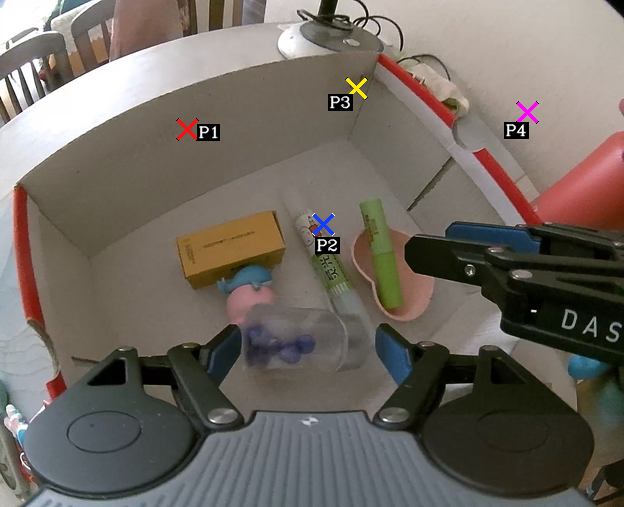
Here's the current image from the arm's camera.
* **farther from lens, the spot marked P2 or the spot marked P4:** the spot marked P4
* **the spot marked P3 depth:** 8.4 in
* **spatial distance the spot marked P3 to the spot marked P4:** 13.5 in
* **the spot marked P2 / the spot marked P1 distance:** 5.0 in
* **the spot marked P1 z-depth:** 6.3 in
